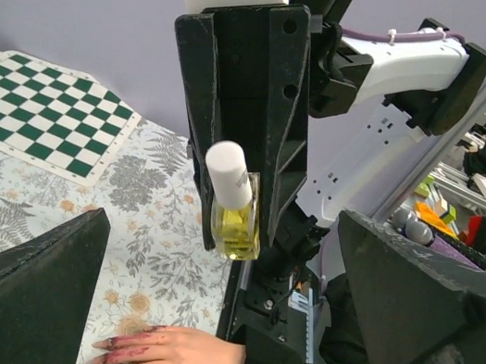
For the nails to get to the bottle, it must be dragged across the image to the right.
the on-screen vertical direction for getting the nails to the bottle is up
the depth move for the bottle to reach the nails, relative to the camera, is farther
